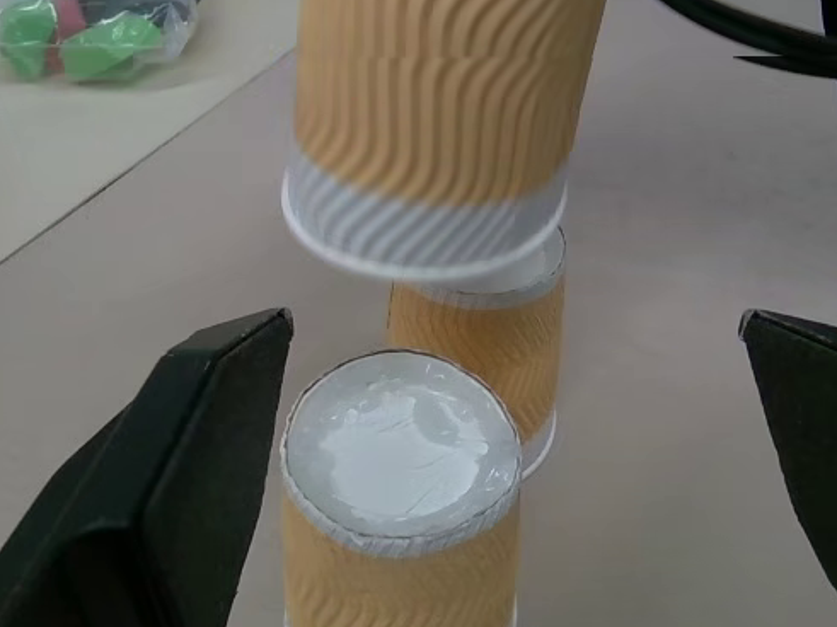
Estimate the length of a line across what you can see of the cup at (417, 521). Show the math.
Actual span ≈ 4.9 cm
Opposite edges: (283, 521), (517, 521)
Apparent span = 517 - 283 = 234 px
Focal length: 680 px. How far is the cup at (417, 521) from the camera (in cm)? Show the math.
Depth = focal length * actual span / apparent span = 680 * 4.9 / 234 = 14.2 cm
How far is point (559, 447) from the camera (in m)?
0.241
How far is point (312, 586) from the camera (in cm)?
14.1
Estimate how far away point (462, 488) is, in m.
0.132
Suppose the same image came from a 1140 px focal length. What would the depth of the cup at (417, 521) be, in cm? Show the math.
Depth = focal length * actual span / apparent span = 1140 * 4.9 / 234 = 23.9 cm
